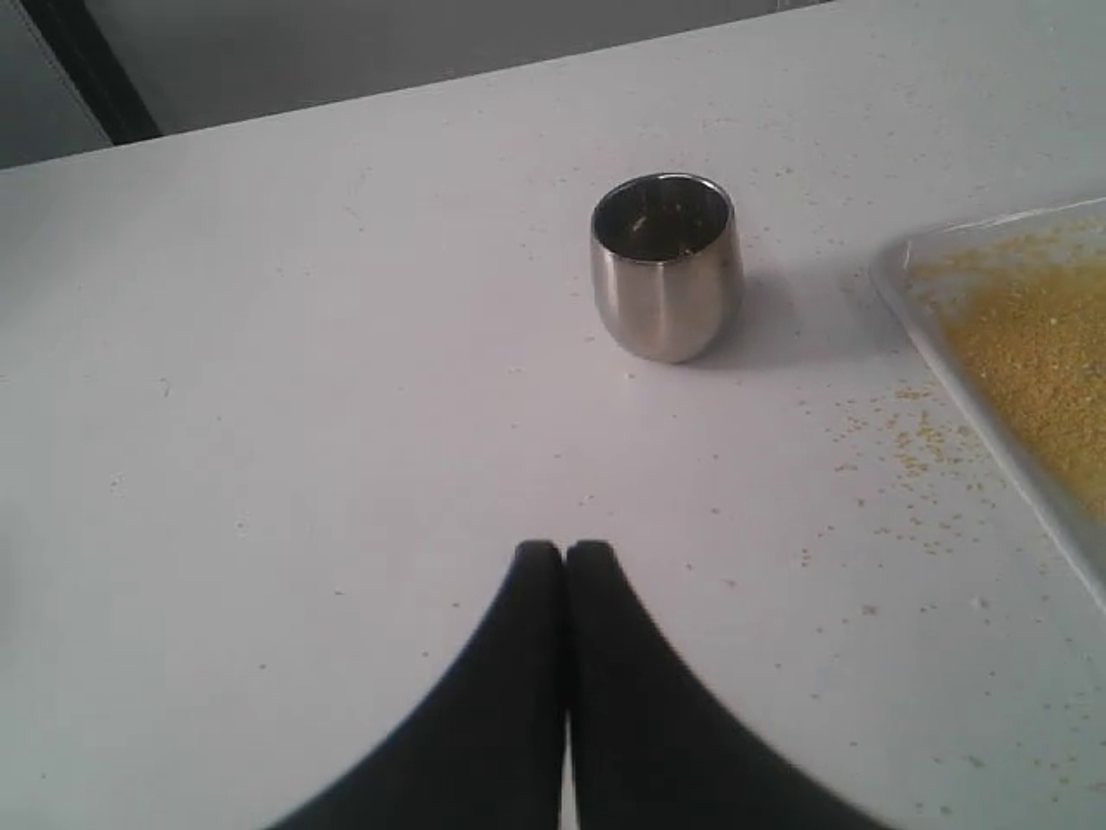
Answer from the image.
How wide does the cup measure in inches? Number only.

2.7

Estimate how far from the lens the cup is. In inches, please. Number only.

15.0

